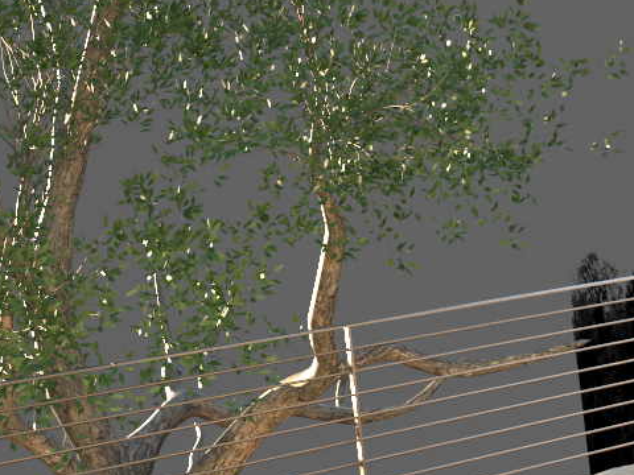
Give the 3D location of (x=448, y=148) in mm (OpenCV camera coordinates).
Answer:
(920, -626, 8206)

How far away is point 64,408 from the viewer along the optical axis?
12.1m

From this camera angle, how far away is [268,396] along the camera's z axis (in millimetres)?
10892

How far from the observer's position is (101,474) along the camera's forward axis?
473 inches

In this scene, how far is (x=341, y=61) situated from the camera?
7.87 meters

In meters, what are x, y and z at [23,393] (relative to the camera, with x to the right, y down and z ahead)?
(-1.60, 0.85, 6.96)

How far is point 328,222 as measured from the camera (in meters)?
9.33

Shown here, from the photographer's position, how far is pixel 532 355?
1177cm

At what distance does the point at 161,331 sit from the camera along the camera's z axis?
7.83m

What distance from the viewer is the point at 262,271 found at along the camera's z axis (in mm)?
7388

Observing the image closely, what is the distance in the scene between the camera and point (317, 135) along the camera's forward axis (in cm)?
637

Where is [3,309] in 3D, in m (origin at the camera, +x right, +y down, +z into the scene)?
(-1.71, 0.38, 6.95)
